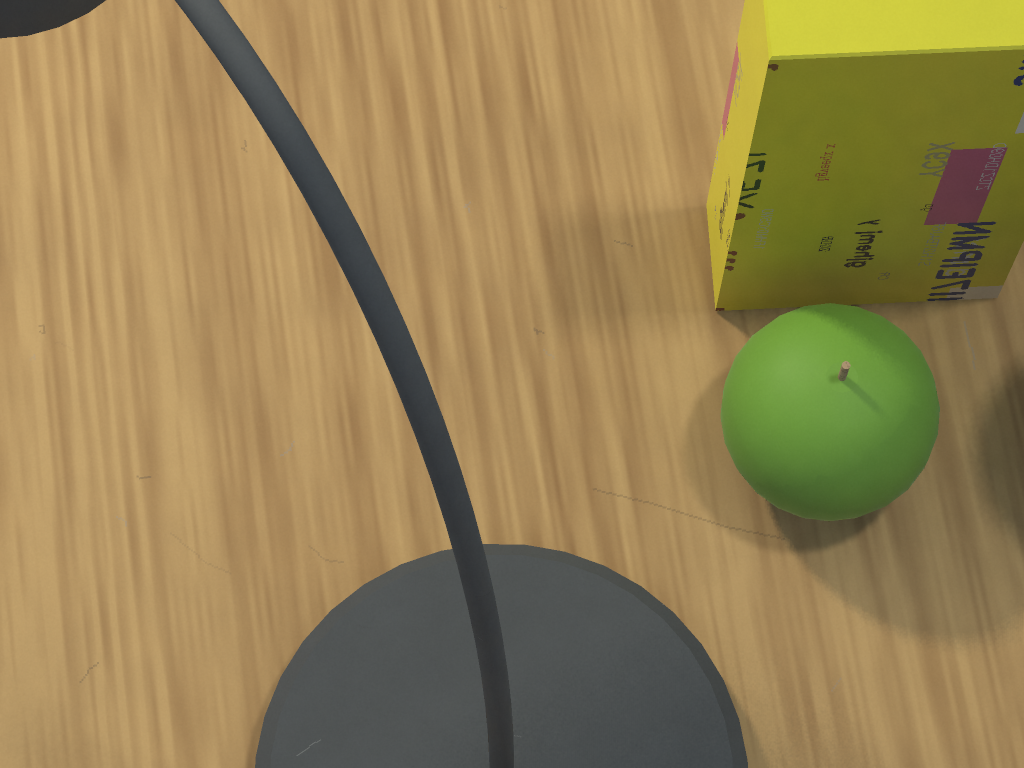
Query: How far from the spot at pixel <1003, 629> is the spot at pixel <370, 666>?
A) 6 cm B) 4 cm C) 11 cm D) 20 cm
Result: D
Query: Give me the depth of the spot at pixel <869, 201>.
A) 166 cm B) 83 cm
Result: B
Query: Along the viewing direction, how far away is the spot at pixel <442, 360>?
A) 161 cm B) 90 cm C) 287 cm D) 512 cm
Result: B
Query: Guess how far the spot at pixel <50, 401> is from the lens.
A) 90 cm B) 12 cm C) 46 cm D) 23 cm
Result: A
